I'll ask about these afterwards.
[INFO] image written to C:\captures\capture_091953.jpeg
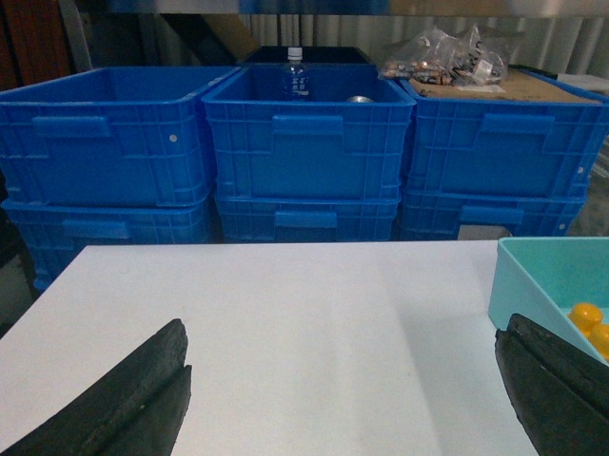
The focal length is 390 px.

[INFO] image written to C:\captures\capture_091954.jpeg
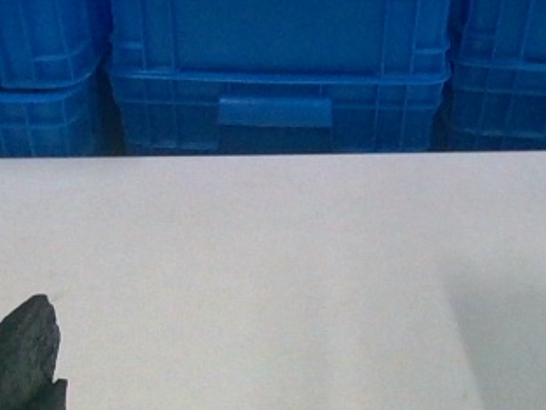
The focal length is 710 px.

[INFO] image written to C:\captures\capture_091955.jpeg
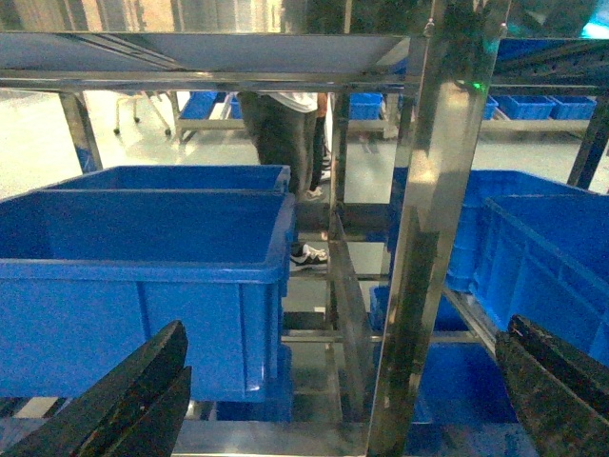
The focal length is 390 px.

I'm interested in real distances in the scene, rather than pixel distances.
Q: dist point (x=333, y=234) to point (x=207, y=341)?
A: Around 0.624 meters, point to point.
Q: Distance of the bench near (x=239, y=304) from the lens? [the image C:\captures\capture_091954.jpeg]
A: That's 0.463 meters.
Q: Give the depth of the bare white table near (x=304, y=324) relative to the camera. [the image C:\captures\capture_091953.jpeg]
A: About 0.457 meters from the camera.
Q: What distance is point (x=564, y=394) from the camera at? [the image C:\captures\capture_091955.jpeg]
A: It's roughly 0.078 meters from the lens.
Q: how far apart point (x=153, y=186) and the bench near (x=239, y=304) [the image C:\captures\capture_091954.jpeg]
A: Looks like 0.155 meters.
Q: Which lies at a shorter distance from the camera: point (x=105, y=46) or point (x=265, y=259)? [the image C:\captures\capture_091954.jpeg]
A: Should be point (x=265, y=259).
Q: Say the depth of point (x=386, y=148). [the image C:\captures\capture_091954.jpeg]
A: Roughly 0.668 meters from the viewpoint.
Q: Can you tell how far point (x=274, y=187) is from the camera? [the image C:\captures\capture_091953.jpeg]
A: Looks like 0.626 meters.
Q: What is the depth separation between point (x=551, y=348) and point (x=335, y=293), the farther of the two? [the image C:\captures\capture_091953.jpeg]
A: 0.426 meters farther.
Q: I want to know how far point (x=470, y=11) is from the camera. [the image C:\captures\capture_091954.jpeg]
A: Looks like 0.630 meters.
